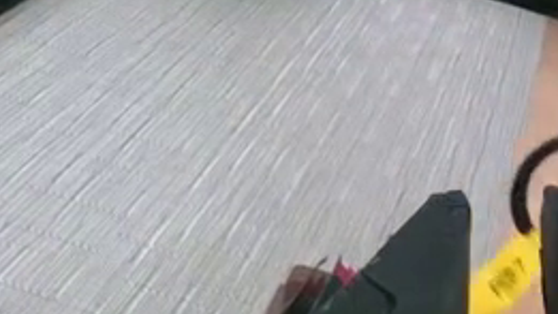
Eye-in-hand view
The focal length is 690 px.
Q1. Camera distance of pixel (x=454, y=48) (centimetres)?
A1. The depth is 51.9 cm.

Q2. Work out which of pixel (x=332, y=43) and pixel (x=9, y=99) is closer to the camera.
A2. pixel (x=9, y=99)

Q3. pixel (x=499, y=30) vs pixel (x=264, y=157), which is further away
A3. Pixel (x=499, y=30) is further away.

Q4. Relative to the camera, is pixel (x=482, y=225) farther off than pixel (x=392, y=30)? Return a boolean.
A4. False

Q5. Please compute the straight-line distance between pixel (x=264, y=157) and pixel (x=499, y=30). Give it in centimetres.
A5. I'd say 24.6 cm.

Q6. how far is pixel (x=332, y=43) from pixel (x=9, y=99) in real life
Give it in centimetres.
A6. 20.9 cm or so.

